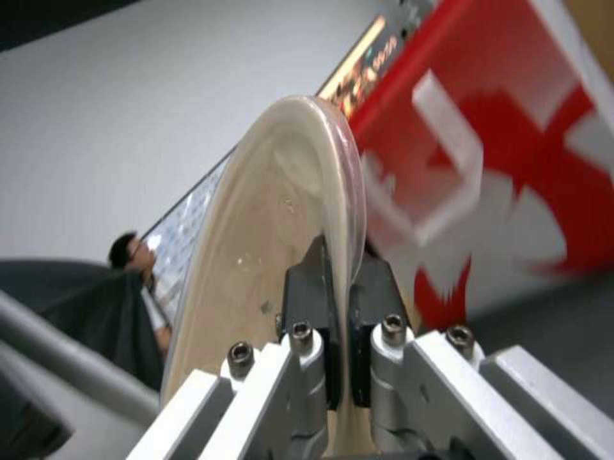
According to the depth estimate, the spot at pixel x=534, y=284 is 0.37m from the camera.
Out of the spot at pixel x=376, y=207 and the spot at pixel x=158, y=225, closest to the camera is the spot at pixel x=376, y=207.
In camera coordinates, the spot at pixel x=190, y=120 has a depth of 2.83m.
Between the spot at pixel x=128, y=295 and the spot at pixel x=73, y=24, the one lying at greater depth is the spot at pixel x=73, y=24.
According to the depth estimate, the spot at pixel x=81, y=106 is 2.44m from the camera.
